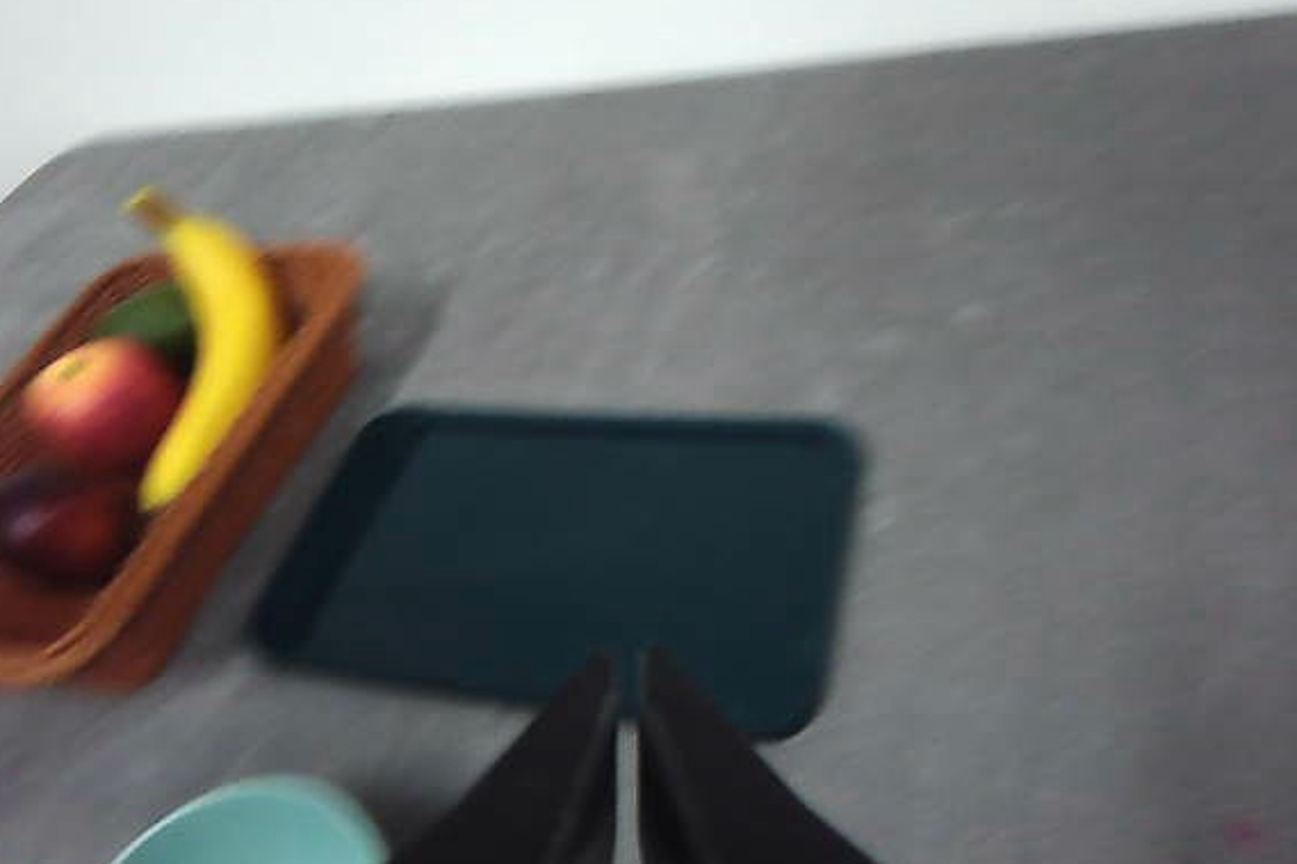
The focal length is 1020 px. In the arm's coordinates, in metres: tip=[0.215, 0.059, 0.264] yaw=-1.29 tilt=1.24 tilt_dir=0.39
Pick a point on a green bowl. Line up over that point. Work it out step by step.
Green bowl: at (251, 862)
Going straight down, the gripper lands: below the picture
Offset right in the picture ~ -0.201 m
Offset up in the picture ~ 0.104 m
Picture right, in the arm's axes = (cos(yaw), sin(yaw)) = (cos(-1.29), sin(-1.29)) = (0.277, -0.961)
Picture up, in the arm's axes = (-sin(yaw), cos(yaw)) = (0.961, 0.277)
Move = offset right * picture right + offset up * picture up = -0.201 * (0.277, -0.961) + 0.104 * (0.961, 0.277) = (0.044, 0.222) m
Goal = tip + move = (0.215, 0.059) + (0.044, 0.222) = (0.259, 0.281) m
Length of the move = sqrt(0.044**2 + 0.222**2) = 0.226 m
Lined up before moving (within 0.02 m)? 0.226 >= 0.02, so no
